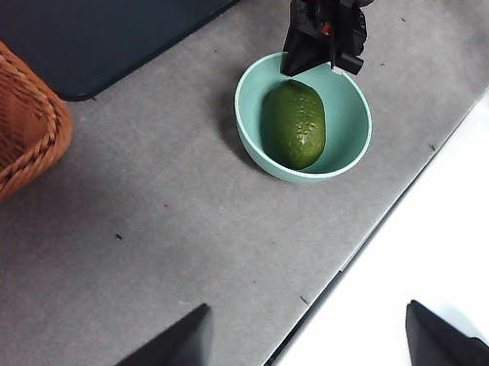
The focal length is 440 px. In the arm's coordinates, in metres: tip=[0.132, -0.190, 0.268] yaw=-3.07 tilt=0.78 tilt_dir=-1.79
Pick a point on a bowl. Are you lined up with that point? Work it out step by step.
Bowl: pixel (347, 131)
Spot straight below the gripper: (226, 363)
Gap right in the picture ≈ 0.096 m
Gap up in the picture ≈ 0.202 m
Picture right, in the arm's axes = (cos(yaw), sin(yaw)) = (cos(-3.07), sin(-3.07)) = (-0.997, -0.072)
Picture up, in the arm's axes = (-sin(yaw), cos(yaw)) = (0.072, -0.997)
Move = gap right × picture right + gap up × picture up = 0.096 × (-0.997, -0.072) + 0.202 × (0.072, -0.997) = (-0.081, -0.208) m
New position = tip + move = (0.132, -0.190) + (-0.081, -0.208) = (0.051, -0.398) m
Distance to move = √((-0.081)² + (-0.208)²) = 0.223 m
Lined up (within 0.02 m)? 0.223 ≥ 0.02, so no
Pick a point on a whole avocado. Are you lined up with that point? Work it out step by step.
Whole avocado: pixel (294, 122)
Spot straight below the gripper: (226, 363)
Gap right in the picture ≈ 0.039 m
Gap up in the picture ≈ 0.188 m
Picture right, in the arm's axes = (cos(yaw), sin(yaw)) = (cos(-3.07), sin(-3.07)) = (-0.997, -0.072)
Picture up, in the arm's axes = (-sin(yaw), cos(yaw)) = (0.072, -0.997)
Move = gap right × picture right + gap up × picture up = 0.039 × (-0.997, -0.072) + 0.188 × (0.072, -0.997) = (-0.025, -0.190) m
New position = tip + move = (0.132, -0.190) + (-0.025, -0.190) = (0.107, -0.380) m
Distance to move = √((-0.025)² + (-0.190)²) = 0.192 m
Lined up (within 0.02 m)? 0.192 ≥ 0.02, so no
